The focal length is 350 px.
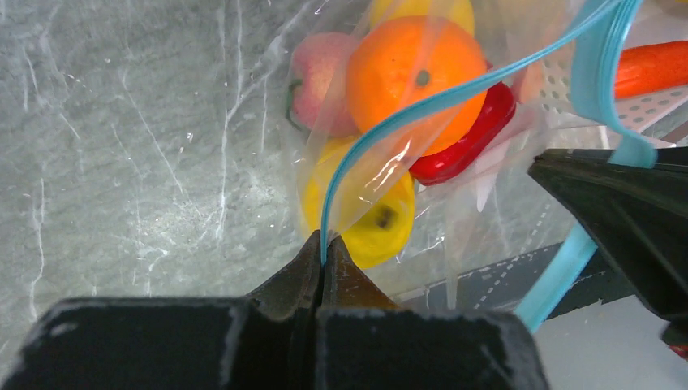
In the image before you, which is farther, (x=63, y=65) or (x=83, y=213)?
(x=83, y=213)

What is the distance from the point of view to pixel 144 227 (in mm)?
289

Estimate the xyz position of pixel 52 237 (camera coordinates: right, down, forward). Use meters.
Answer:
(-0.230, 0.032, 0.273)

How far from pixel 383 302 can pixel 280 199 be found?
0.796 feet

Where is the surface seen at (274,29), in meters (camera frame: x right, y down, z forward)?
(-0.051, -0.125, 0.261)

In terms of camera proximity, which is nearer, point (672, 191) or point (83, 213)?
point (672, 191)

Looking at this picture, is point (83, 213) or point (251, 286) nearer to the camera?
point (83, 213)

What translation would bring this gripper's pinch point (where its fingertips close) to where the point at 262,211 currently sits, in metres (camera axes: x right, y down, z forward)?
(-0.065, -0.005, 0.161)

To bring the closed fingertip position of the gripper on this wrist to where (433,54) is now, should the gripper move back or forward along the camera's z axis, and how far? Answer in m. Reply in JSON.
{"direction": "forward", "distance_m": 0.019}

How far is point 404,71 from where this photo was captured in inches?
6.60

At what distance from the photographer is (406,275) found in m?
0.379

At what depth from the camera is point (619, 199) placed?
13.6cm

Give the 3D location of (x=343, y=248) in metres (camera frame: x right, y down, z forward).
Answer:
(0.000, 0.017, 0.121)

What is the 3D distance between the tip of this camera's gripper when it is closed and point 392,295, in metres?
0.258

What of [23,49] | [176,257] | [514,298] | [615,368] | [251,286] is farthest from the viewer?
[615,368]

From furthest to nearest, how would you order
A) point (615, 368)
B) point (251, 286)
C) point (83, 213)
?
1. point (615, 368)
2. point (251, 286)
3. point (83, 213)

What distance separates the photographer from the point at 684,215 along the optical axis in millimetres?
118

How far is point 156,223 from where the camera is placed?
29.0 cm

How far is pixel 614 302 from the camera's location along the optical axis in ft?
1.608

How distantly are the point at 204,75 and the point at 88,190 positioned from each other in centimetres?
12.7

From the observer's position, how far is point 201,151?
279 mm

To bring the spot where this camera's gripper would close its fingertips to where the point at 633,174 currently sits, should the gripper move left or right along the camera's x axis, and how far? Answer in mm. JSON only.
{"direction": "right", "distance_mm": 112}

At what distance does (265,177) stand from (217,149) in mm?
45

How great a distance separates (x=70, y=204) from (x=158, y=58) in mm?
132

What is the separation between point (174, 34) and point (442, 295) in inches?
14.21

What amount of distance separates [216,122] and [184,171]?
0.048 metres

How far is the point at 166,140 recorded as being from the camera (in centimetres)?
26.9
